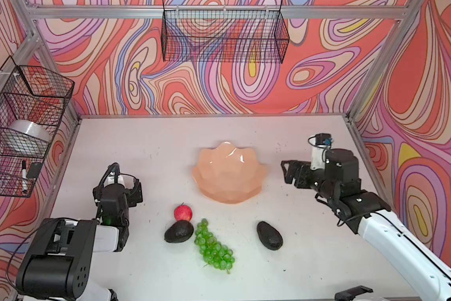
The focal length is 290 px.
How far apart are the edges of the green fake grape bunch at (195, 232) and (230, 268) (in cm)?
14.3
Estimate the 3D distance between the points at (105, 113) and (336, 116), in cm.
101.4
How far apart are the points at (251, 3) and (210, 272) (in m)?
0.838
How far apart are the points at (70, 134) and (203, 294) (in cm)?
83.6
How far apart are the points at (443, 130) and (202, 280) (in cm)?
79.1
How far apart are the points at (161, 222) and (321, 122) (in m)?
0.810
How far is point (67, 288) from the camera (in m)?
0.446
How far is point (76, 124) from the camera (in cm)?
124.7
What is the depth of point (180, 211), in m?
0.899
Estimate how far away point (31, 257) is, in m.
0.466
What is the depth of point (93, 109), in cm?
124.7
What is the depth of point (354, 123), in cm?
128.9
